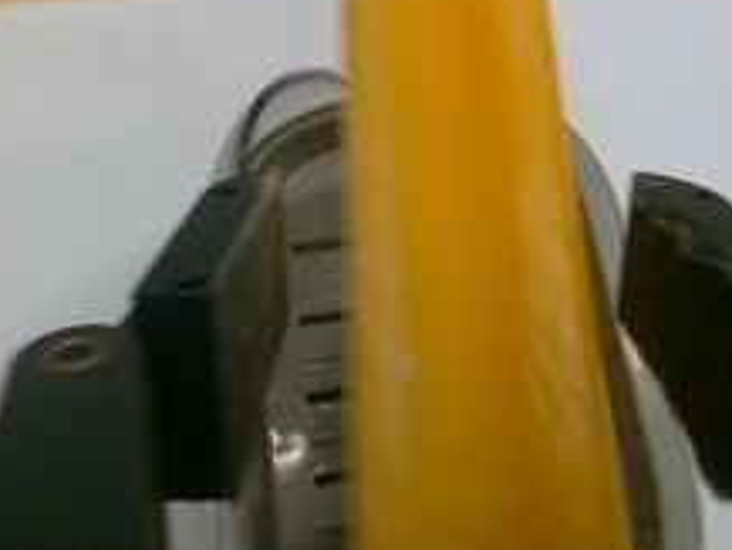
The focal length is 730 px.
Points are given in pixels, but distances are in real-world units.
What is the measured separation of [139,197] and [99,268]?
0.80 inches

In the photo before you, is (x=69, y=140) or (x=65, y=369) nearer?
(x=65, y=369)

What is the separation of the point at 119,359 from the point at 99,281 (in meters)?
0.110

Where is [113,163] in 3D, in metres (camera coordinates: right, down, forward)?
(-0.064, -0.028, 0.188)

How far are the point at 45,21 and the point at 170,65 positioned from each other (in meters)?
0.035

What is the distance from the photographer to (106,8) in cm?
20.1

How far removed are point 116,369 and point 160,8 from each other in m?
0.158

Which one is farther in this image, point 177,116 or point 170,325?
point 177,116

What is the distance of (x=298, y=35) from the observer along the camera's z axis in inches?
8.15

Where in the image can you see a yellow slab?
(460, 349)

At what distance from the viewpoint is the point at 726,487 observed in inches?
3.17

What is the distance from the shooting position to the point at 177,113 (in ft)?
0.638

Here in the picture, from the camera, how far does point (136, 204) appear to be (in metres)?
0.185

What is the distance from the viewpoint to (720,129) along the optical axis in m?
0.217

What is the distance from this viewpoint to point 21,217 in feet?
0.592

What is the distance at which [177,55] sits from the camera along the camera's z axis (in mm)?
199

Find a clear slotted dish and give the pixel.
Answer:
(305, 349)

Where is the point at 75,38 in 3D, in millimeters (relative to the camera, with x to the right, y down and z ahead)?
(-77, -63, 197)
